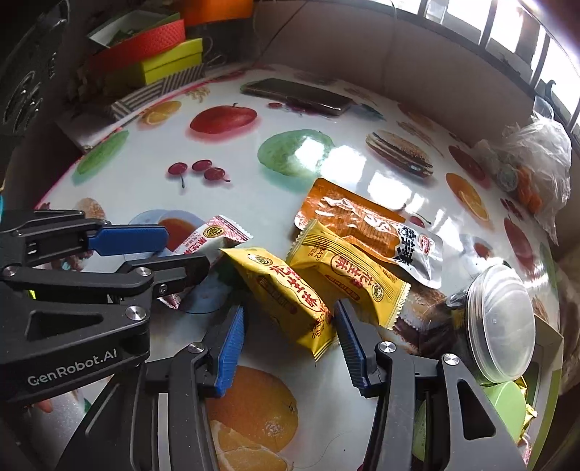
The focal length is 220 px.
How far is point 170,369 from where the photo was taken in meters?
0.062

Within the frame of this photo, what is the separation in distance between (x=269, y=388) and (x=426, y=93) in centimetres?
53.8

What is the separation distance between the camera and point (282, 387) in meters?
0.105

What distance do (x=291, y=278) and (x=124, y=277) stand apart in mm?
77

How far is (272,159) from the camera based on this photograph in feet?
0.651

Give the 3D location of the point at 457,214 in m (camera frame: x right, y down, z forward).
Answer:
(0.181, -0.034, 0.188)

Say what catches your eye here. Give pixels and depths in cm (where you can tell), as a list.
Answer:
- green container (507, 402)
- yellow snack packet (282, 293): 10.3 cm

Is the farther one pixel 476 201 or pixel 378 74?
pixel 378 74

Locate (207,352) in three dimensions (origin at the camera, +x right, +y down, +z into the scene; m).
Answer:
(-0.031, 0.040, 0.074)

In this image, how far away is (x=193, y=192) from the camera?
6.76 inches

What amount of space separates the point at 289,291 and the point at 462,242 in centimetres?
18.3

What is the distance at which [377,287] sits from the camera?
0.406 feet

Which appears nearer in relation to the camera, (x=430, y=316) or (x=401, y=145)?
(x=430, y=316)

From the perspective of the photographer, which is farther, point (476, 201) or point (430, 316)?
point (476, 201)

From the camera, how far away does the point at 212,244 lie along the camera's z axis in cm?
12.9

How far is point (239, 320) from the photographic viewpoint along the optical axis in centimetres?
10.2

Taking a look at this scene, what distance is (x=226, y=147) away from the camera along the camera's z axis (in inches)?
8.09

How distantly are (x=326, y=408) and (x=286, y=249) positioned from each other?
105 millimetres
